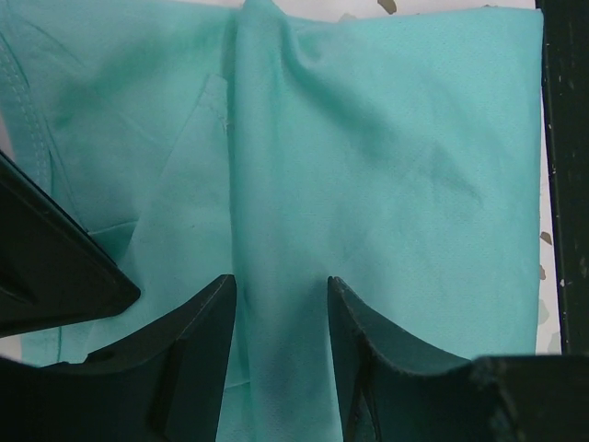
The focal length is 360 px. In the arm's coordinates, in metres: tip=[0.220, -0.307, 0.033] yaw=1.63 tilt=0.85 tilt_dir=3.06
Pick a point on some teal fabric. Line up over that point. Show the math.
Teal fabric: at (267, 146)
Where the gripper would land: (279, 281)
Error right in the picture ~ -0.006 m
Error up in the picture ~ 0.056 m
Picture right, in the arm's axes = (cos(yaw), sin(yaw)) = (cos(1.63), sin(1.63)) = (-0.059, 0.998)
Picture up, in the arm's axes = (-sin(yaw), cos(yaw)) = (-0.998, -0.059)
Move = error right * picture right + error up * picture up = -0.006 * (-0.059, 0.998) + 0.056 * (-0.998, -0.059) = (-0.056, -0.009) m
Goal = tip + move = (0.220, -0.307) + (-0.056, -0.009) = (0.164, -0.316) m
Distance to move = sqrt((-0.056)**2 + (-0.009)**2) = 0.057 m
Lined up before moving (within 0.02 m)? 0.057 >= 0.02, so no
